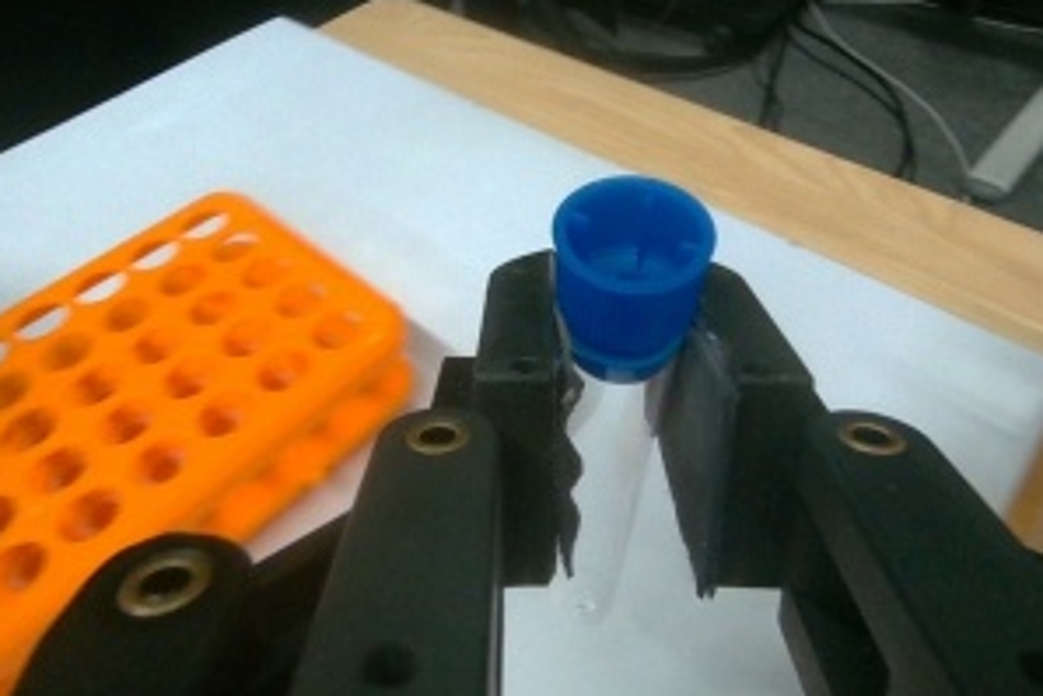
- breadth of the blue cap at (631,225): 1.3 cm
- 3D dist the blue cap at (631,225) to the orange rack at (162,396): 22.0 cm
- closer to viewer the blue cap at (631,225) vs the orange rack: the blue cap
